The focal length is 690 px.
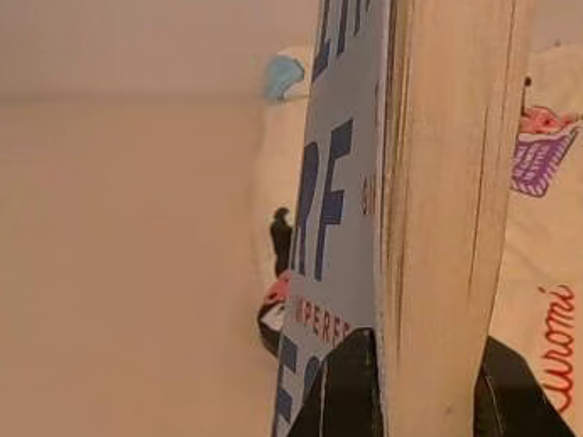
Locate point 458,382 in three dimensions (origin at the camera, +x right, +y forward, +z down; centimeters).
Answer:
(2.0, 7.9, 1.9)

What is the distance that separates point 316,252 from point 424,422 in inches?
3.35

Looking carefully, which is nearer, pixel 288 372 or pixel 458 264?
pixel 458 264

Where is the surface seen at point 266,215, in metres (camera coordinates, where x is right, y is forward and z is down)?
(-0.024, 0.703, -0.003)

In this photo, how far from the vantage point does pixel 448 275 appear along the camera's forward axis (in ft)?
0.263

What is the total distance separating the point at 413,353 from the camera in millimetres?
79

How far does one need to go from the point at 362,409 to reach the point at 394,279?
0.051 ft

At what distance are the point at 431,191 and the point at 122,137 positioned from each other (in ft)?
2.805

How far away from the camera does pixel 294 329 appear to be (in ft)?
0.590

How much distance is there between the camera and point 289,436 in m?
0.076

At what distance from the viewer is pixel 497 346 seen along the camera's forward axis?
0.282ft

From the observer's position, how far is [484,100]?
0.082 m

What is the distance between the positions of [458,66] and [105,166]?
31.70 inches

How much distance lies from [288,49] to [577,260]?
484 mm

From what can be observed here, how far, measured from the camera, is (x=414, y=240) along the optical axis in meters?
0.080

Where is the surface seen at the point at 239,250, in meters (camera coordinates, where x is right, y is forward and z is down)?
(-0.051, 0.712, 0.033)

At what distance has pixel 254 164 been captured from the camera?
0.815 m

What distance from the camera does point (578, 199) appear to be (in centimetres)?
72.6
